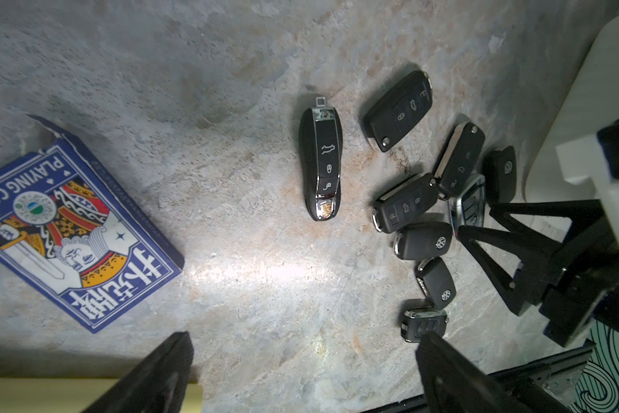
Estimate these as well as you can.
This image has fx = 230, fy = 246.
How far away is the long glossy key at (322, 168) from the hand's fingertips? Round it. The separation between the fingertips and the long glossy key at (322, 168) measures 10 centimeters.
Up or down, going by the wrist camera, to point the end effector at the blue playing-card box at (65, 229)? To face the blue playing-card box at (65, 229) head-on, the arm should shift in its camera frame up.
gripper has to go left to reach the blue playing-card box at (65, 229)? yes
7.7 centimeters forward along the gripper axis — would that still leave it short of the blue playing-card box at (65, 229)? no
